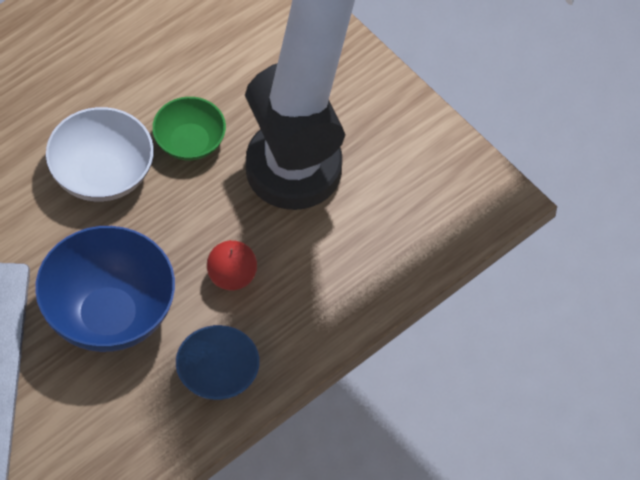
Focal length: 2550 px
[request] Does the spot at pixel (101, 284) lie beyond 7 meters of the camera?
[reply] no
[request] What's the camera's distance to the spot at pixel (225, 192)? Tell me briefly.
[reply] 3.35 meters.
[request] How far is the bowl at (105, 288) from me, looking through this camera? Tell me briefly.
[reply] I'd estimate 3.26 meters.
[request] Distance of the spot at pixel (145, 282) from the lens? Tell me briefly.
[reply] 3.25 meters.
[request] What's the camera's distance to the spot at pixel (155, 32)? Tell me briefly.
[reply] Estimated at 3.48 meters.
